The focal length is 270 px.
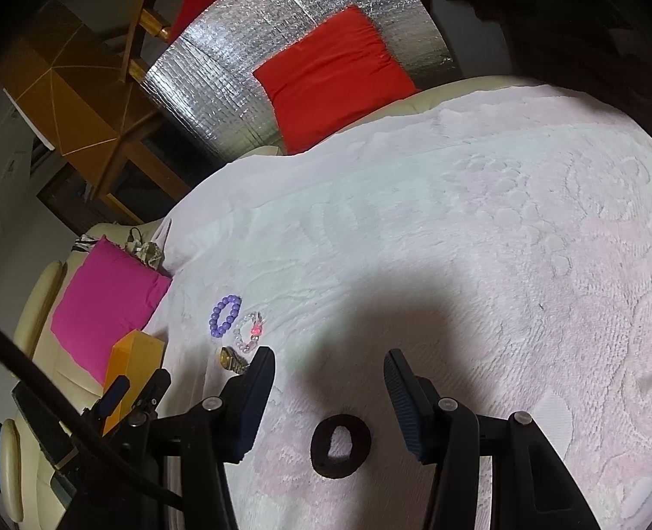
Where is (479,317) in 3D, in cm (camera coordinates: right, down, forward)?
(10.5, 3.4, 15.6)

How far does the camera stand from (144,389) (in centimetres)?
16.5

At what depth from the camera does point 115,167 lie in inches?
30.14

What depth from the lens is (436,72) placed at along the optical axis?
64.7 centimetres

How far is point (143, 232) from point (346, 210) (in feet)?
3.018

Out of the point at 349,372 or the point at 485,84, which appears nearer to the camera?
the point at 349,372

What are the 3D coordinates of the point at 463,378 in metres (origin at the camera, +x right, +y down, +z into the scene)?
(0.086, 0.069, 0.138)

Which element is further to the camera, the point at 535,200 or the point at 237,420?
the point at 535,200

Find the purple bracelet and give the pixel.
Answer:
[225,315]

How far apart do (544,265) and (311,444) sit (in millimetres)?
210

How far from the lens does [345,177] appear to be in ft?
1.182

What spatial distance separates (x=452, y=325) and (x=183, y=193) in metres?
1.053

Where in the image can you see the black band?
(340,447)

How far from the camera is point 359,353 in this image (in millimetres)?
189

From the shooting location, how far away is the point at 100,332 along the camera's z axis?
0.498m

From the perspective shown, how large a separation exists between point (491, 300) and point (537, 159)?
16.8cm

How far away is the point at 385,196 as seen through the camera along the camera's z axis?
0.281m

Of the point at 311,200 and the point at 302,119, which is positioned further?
the point at 302,119

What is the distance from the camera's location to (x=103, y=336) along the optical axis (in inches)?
19.55
